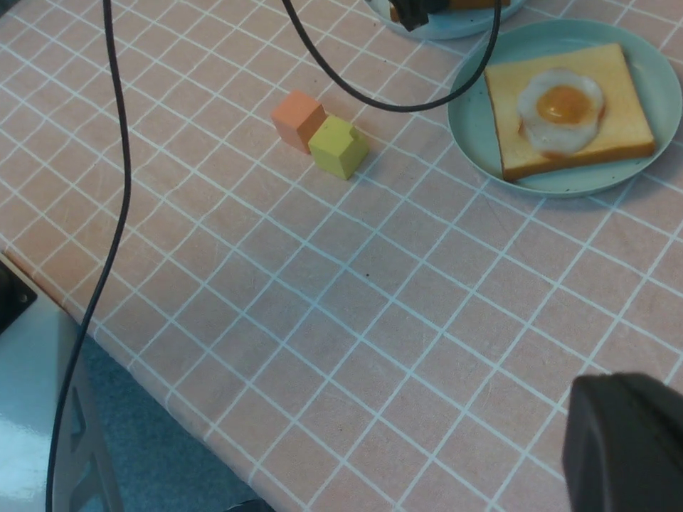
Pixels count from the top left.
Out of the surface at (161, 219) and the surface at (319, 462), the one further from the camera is the surface at (161, 219).
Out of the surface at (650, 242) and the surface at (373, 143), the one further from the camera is the surface at (373, 143).
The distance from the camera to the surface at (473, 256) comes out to 0.502 meters.
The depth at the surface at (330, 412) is 0.462 meters.
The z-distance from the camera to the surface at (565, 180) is 0.523 meters.
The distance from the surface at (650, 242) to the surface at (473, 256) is 0.130 meters.
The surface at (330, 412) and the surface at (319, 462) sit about 0.035 meters from each other.
